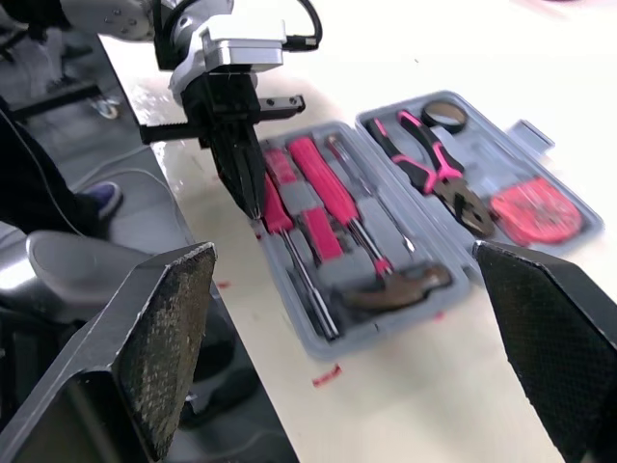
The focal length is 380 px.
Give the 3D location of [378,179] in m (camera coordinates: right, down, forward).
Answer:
(0.056, -0.045, 0.308)

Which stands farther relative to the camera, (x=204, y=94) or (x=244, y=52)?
(x=204, y=94)

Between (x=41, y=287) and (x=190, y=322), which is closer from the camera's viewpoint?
(x=190, y=322)

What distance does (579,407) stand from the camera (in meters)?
0.06

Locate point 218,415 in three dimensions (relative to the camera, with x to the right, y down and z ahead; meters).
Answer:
(-0.192, 0.379, 0.787)

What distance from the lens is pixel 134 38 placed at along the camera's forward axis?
0.997ft

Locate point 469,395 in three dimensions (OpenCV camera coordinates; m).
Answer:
(0.094, 0.095, 0.221)

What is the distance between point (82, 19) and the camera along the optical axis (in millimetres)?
285

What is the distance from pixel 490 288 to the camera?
0.317 ft

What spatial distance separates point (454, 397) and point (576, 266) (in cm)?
17.6

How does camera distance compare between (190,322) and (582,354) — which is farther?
(190,322)

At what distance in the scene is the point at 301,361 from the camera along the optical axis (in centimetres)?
23.3

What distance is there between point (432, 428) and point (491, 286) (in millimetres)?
151

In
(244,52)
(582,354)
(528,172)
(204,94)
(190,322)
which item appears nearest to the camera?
(582,354)

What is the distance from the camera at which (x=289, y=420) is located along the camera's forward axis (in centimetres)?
21.2

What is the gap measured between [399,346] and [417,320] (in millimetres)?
20

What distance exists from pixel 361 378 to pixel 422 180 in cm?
16.5

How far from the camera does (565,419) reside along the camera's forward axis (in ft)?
0.22

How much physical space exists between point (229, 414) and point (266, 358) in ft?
2.12

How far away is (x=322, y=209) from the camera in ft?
0.94

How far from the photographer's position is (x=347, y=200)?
0.964 ft

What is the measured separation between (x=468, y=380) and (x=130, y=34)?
35.6 cm

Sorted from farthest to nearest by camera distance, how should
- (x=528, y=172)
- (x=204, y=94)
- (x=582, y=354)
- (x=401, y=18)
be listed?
(x=401, y=18)
(x=528, y=172)
(x=204, y=94)
(x=582, y=354)
